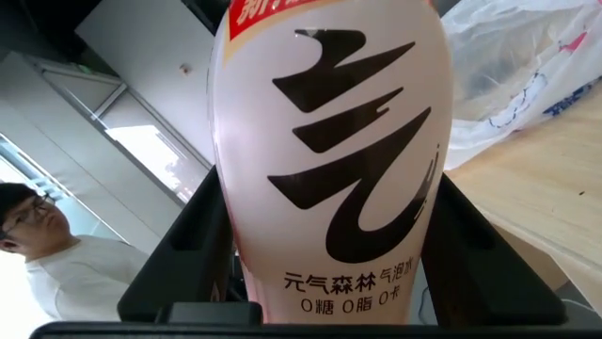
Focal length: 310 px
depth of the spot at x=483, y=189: 36.3 centimetres
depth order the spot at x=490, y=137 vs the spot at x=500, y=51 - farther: the spot at x=500, y=51
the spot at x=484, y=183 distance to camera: 36.9 centimetres
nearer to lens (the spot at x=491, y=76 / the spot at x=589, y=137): the spot at x=589, y=137
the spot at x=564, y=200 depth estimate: 27.3 centimetres
